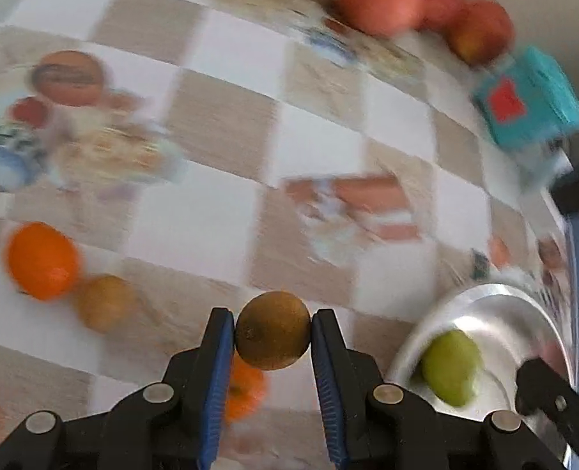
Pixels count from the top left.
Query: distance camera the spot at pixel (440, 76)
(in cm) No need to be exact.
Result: 33 centimeters.
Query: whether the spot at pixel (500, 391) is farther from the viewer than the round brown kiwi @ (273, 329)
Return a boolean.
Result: True
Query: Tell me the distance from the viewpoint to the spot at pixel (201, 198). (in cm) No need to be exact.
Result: 20 centimeters.
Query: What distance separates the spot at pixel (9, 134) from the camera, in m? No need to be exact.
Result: 0.17 meters.
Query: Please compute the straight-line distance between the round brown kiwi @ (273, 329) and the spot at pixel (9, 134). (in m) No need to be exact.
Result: 0.17 meters.
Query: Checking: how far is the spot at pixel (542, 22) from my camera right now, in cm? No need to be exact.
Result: 37 centimeters.
